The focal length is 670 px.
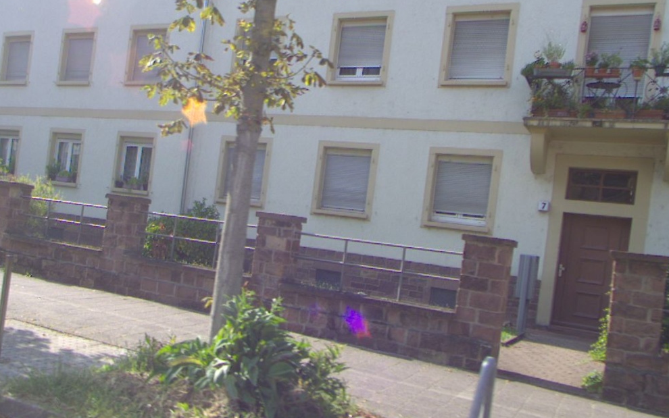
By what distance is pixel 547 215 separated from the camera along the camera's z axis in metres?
14.0

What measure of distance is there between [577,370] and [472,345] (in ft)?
6.40

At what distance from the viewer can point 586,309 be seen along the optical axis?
13843mm

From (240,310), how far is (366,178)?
1098 cm

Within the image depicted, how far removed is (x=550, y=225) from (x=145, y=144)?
10.8 metres

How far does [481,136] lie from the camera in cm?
1466

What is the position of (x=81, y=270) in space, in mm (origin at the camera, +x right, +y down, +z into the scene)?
(-4306, 1007, 10864)

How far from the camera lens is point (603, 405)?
7398 mm

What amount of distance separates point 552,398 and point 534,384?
61 centimetres

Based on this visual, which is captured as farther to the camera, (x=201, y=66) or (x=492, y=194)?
(x=492, y=194)

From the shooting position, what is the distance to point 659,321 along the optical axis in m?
7.66

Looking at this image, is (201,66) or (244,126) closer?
(244,126)

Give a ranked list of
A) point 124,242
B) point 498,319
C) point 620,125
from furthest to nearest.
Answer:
point 620,125
point 124,242
point 498,319

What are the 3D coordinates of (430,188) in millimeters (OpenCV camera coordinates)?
(2022, -434, 14969)

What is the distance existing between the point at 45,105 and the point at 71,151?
5.66 ft

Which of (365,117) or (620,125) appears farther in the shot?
(365,117)

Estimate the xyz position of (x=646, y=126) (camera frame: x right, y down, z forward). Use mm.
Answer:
(5424, -1386, 12654)

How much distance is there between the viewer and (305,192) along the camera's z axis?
16129mm

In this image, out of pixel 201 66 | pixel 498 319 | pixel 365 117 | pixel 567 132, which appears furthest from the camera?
pixel 365 117

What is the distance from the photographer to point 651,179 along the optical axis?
13.4 metres

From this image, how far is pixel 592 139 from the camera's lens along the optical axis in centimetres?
1382

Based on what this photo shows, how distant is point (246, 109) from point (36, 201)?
10300 mm

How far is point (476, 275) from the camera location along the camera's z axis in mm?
8399
